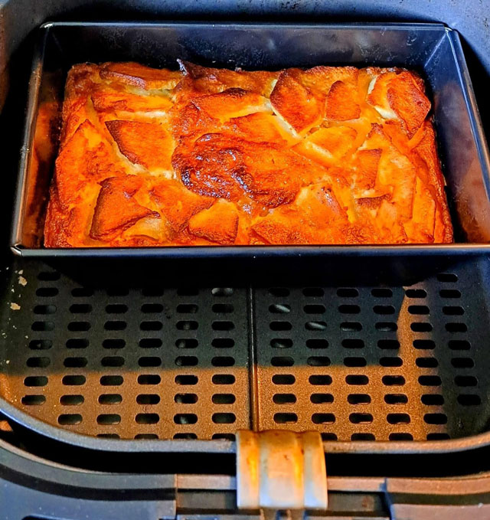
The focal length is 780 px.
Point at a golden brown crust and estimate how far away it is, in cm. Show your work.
Location: (243, 160)
Edges: (57, 160), (436, 160)
Apparent size = 436 - 57 = 379 px
Actual size ~ 18.5 cm
Distance = focal length * actual size / apparent size = 780 * 18.5 / 379 = 38.1 cm
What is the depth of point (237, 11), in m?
0.414
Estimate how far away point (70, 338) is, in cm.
35.7
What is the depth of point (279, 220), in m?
0.368
